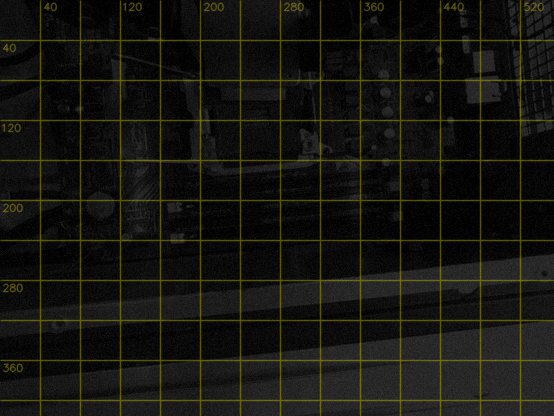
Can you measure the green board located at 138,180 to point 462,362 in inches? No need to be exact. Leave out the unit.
11
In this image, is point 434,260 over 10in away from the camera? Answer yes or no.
no
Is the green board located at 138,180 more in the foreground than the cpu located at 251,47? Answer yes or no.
no
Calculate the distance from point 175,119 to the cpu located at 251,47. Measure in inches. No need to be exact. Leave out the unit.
5
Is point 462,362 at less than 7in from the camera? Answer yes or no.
no
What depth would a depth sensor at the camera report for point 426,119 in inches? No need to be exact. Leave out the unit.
10
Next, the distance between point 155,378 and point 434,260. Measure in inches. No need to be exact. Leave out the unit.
9
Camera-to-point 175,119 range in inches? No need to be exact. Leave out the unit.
10
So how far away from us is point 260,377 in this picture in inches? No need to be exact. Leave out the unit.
10
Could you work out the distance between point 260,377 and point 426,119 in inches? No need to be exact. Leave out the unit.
9
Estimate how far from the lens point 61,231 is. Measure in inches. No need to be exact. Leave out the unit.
10
